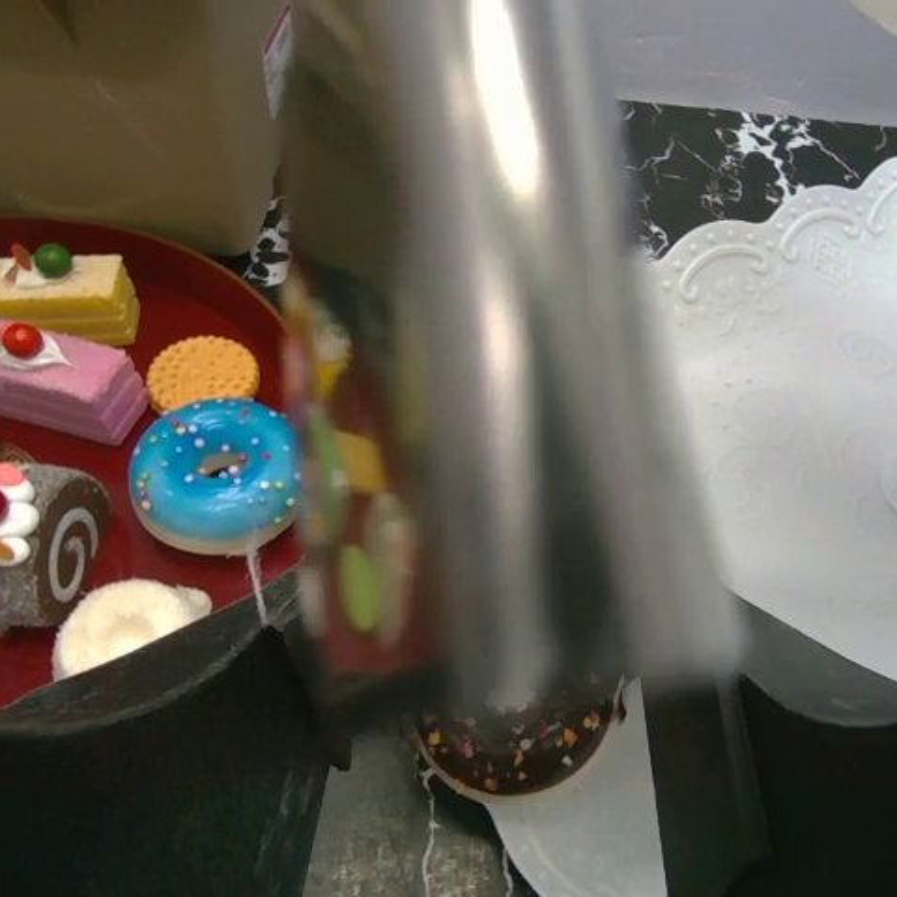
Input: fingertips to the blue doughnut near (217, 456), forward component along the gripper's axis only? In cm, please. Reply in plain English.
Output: About 12.2 cm, forward only.
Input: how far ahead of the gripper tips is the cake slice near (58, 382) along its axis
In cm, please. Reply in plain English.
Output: Roughly 14.7 cm ahead of the tips.
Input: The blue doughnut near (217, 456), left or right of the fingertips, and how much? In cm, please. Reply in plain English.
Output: My estimate is 11.7 cm left.
